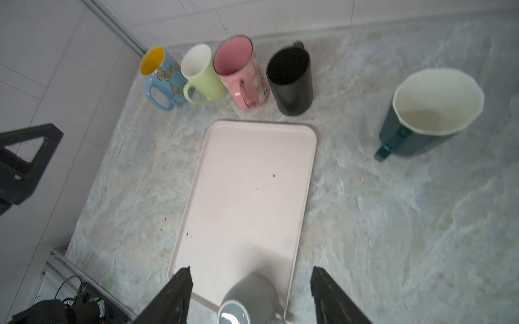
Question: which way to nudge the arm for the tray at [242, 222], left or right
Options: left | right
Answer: left

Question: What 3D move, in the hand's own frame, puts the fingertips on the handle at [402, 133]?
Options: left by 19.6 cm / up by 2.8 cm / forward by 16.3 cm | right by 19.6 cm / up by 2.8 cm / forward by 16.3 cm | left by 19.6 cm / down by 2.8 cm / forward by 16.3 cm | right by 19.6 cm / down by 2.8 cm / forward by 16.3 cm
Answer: right by 19.6 cm / up by 2.8 cm / forward by 16.3 cm

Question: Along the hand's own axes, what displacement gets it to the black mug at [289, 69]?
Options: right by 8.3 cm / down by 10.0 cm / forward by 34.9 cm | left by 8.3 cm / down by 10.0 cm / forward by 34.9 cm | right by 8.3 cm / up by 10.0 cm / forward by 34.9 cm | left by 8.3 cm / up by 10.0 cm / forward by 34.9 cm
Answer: right by 8.3 cm / up by 10.0 cm / forward by 34.9 cm

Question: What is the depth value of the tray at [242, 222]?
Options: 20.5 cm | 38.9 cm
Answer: 38.9 cm

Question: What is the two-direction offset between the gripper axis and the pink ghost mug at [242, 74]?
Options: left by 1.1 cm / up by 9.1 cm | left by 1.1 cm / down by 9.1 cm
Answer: left by 1.1 cm / up by 9.1 cm

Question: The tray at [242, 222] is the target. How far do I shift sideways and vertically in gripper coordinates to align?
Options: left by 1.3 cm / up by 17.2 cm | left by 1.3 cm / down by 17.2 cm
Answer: left by 1.3 cm / down by 17.2 cm

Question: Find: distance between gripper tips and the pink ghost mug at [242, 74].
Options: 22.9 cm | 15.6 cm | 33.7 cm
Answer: 33.7 cm

